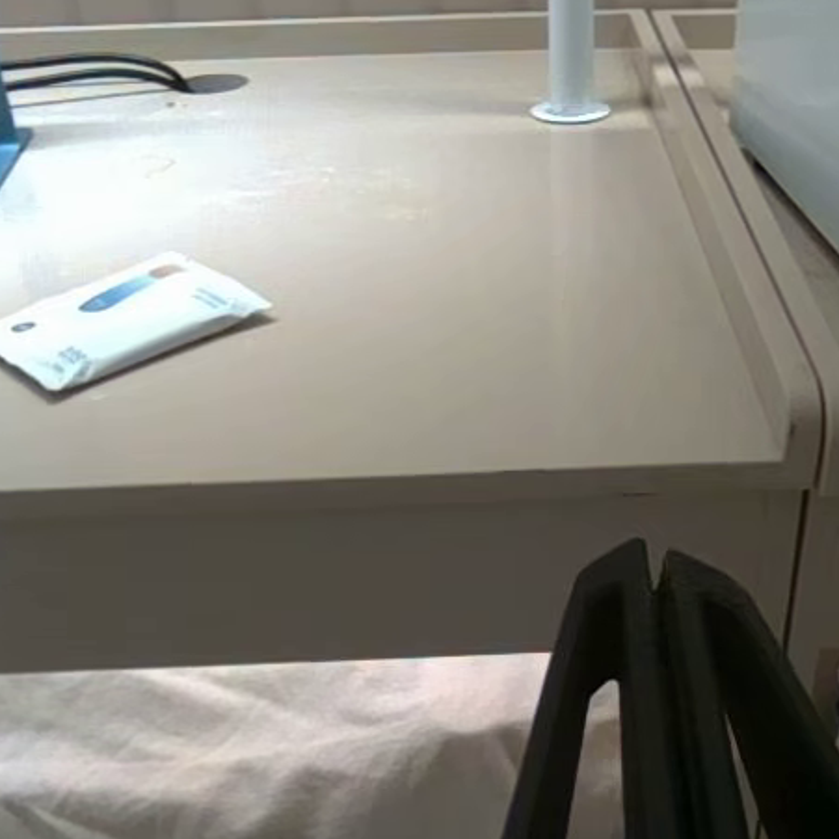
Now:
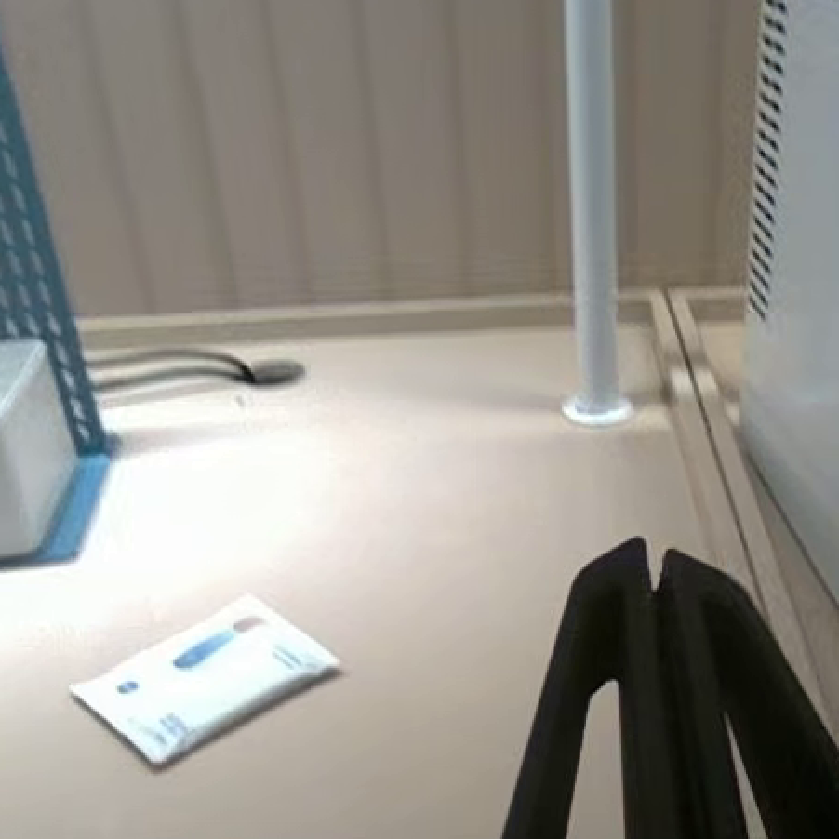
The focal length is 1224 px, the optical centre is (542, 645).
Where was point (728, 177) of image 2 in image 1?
out of view
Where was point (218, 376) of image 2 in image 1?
[147, 81]
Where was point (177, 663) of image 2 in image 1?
[83, 307]
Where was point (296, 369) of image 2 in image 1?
[237, 80]
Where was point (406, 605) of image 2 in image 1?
[350, 266]
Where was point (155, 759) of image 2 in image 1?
[53, 388]
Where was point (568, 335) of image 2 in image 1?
[540, 42]
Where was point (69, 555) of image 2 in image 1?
out of view
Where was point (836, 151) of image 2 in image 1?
out of view
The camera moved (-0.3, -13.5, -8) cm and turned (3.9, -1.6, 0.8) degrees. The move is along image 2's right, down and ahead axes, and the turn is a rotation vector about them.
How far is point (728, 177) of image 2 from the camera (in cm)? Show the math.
Same point in image 1: out of view, so can't triangulate
Depth ≈ 107.9 cm
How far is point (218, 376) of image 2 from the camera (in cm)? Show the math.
Same point in image 1: (147, 81)
Lens distortion: small
With the camera's turn undone = (147, 81) rotated by (-3.9, 1.6, -0.8) degrees = (188, 188)
Disparity in y = 188 − 376 = -188 px
Pixels from centre = 188 − 645 = -457 px
Depth = (focal length × move down − pixels from centre × move ahead) ÷ disparity = (1224 × (-13.5) − (-457) × (-8)) ÷ (-188) = (-16524 − 3656) ÷ (-188) = -20180 ÷ (-188) = 107.3 cm
